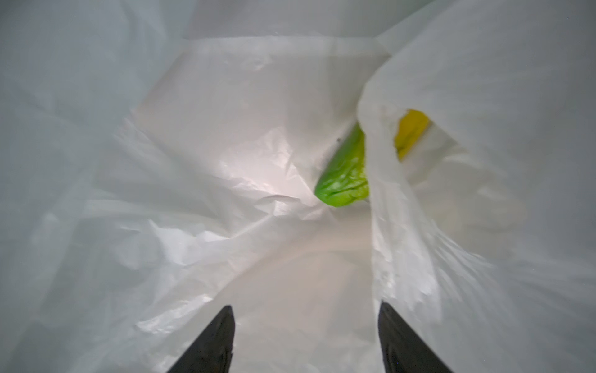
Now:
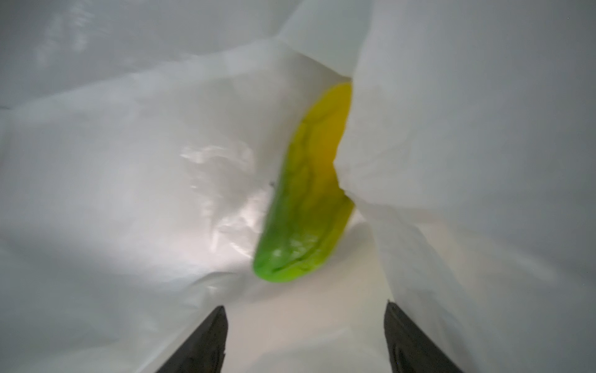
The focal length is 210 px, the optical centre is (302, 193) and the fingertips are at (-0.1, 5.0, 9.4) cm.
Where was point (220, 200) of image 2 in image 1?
[300, 144]
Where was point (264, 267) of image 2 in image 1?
[323, 190]
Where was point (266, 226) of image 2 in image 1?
[329, 166]
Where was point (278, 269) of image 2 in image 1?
[334, 192]
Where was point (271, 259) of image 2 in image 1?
[331, 183]
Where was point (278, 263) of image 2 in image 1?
[336, 188]
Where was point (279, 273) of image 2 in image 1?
[334, 196]
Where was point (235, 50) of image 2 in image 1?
[345, 39]
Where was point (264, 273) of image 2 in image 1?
[322, 195]
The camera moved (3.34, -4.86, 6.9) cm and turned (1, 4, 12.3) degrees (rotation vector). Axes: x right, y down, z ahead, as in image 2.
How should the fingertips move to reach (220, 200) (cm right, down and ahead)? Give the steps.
Same point in image 1: (300, 144)
Lens distortion: small
With the camera's turn undone = (300, 144) rotated by (-1, -4, -12.3) degrees = (275, 151)
Parallax in x = 275 - 220 = 55 px
Pixels from centre = 275 - 302 = -27 px
Depth = (focal length × move right - pixels from centre × move ahead) / parallax = (210 × 3.34 - (-27) × 6.9) / 55 = (701.4 - (-186.3)) / 55 = 887.7 / 55 = 16.1 cm
Right of the camera = (x - centre x) × depth / focal length = (220 - 302) × 16.1 / 210 = -6.3 cm
Down from the camera = (y - centre y) × depth / focal length = (200 - 193) × 16.1 / 210 = 0.5 cm
Offset = (right, down, depth) - fingertips = (-6.3, 0.5, 16.1) - (-0.1, 5.0, 9.4) = (-6.2, -4.5, 6.7) cm
If I closed now, would that point be between the fingertips? no
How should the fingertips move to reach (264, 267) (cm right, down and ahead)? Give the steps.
Same point in image 1: (323, 190)
Lens distortion: small
With the camera's turn undone = (323, 190) rotated by (-1, -4, -12.3) degrees = (308, 191)
Parallax in y = 191 - 267 = -76 px
Pixels from centre = 191 - 193 = -2 px
Depth = (focal length × move down - pixels from centre × move ahead) / parallax = (210 × (-4.86) - (-2) × 6.9) / (-76) = (-1020.6 - (-13.8)) / (-76) = -1006.8 / (-76) = 13.2 cm
Right of the camera ≈ -2.4 cm
Down from the camera ≈ 4.4 cm
Offset = (right, down, depth) - fingertips = (-2.4, 4.4, 13.2) - (-0.1, 5.0, 9.4) = (-2.3, -0.6, 3.8) cm
If I closed now, would that point be between the fingertips? no
